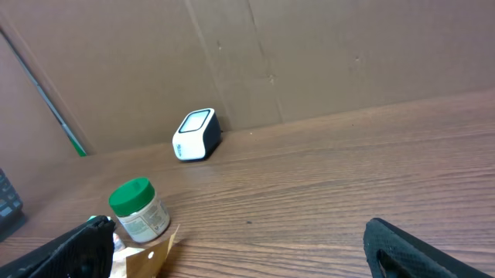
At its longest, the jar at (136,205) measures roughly 0.100 m.
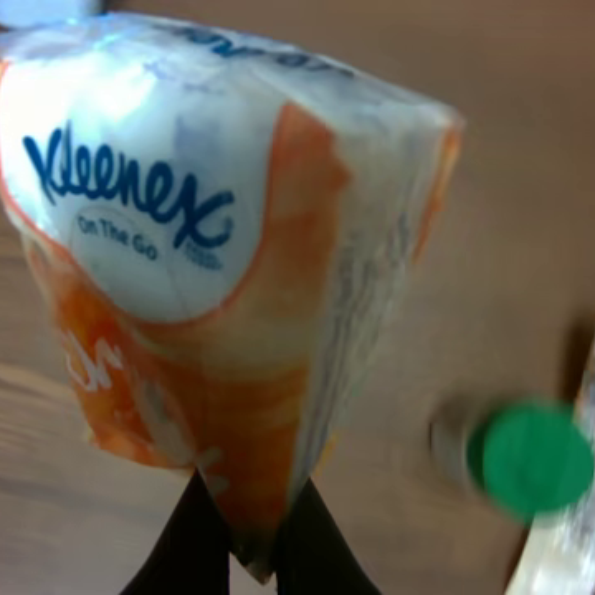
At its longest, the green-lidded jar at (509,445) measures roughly 0.103 m.
